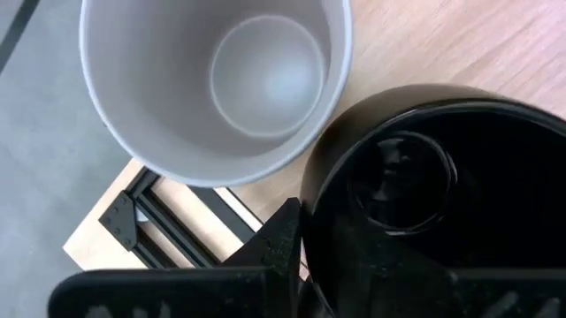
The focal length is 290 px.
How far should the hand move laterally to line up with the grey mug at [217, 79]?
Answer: left by 5.7 centimeters
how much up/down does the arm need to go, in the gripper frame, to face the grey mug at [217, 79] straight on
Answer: up by 4.2 centimeters
